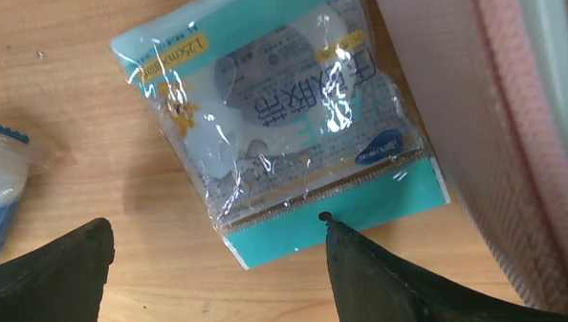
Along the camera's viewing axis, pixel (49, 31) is 12.9 cm out.
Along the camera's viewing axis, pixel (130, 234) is 15.8 cm out.
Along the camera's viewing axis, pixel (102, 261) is 12.7 cm out.
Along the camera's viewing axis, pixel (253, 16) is 11.5 cm out.
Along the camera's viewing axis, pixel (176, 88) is 12.4 cm out.
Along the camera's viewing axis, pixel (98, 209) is 15.4 cm out.
